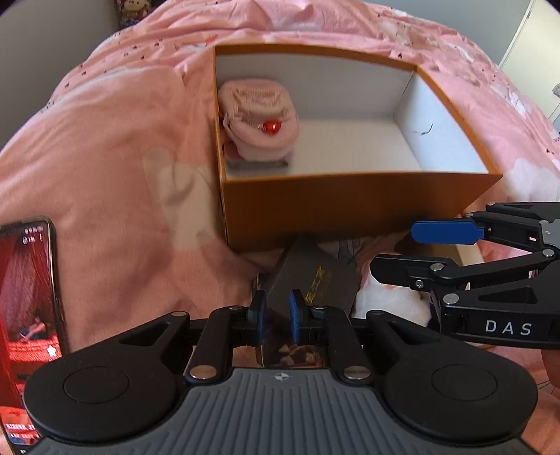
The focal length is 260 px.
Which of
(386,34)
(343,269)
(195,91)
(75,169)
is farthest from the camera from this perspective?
(386,34)

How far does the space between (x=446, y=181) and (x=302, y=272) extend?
152 millimetres

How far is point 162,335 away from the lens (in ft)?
0.25

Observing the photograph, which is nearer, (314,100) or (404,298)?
(404,298)

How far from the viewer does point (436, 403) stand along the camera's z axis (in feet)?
0.14

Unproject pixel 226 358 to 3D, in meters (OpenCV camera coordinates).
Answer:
(-0.015, 0.035, 0.067)

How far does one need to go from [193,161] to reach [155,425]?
26.9 centimetres

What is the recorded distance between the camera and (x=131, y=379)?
0.166 ft

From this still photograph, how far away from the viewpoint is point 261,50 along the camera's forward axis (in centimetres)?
25.3

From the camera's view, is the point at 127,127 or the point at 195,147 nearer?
the point at 127,127

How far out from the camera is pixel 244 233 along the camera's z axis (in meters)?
0.21

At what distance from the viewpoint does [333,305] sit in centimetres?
21.0

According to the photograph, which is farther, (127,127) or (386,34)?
(386,34)

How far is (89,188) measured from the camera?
146mm

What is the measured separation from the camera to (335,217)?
218mm

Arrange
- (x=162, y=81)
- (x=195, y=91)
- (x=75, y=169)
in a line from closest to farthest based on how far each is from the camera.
(x=75, y=169) → (x=162, y=81) → (x=195, y=91)

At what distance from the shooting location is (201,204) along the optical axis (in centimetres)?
23.9

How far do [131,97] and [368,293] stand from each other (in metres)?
0.31

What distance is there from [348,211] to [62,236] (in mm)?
214

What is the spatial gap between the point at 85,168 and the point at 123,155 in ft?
0.13

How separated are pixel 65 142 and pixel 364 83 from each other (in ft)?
1.22

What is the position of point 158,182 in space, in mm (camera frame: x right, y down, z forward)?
(-111, -46, 214)

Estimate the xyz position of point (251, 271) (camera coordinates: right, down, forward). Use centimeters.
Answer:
(-2.8, 3.5, 24.5)
